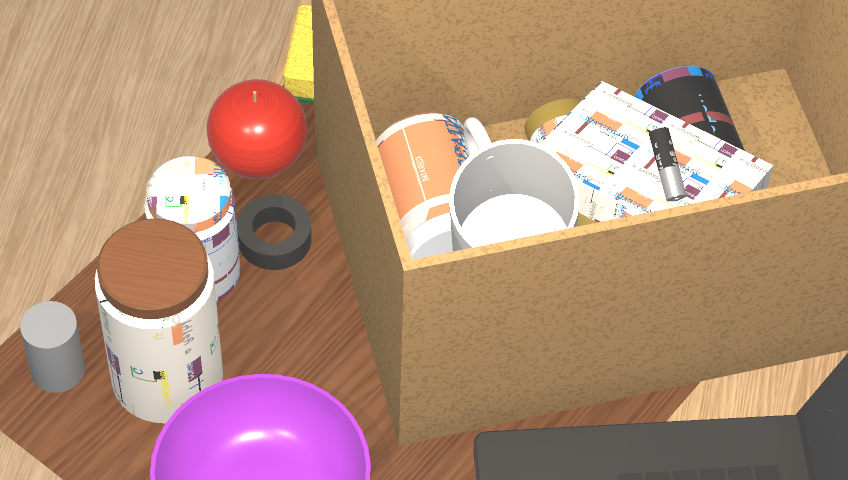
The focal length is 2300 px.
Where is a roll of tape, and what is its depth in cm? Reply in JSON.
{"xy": [274, 213], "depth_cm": 169.7}
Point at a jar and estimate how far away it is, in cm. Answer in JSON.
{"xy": [158, 316], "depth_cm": 149.3}
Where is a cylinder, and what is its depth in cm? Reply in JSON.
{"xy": [52, 346], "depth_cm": 157.1}
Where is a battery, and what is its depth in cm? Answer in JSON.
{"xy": [667, 164], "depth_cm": 158.0}
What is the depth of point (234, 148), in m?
1.680
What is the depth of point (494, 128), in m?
1.755
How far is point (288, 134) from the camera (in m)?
1.684
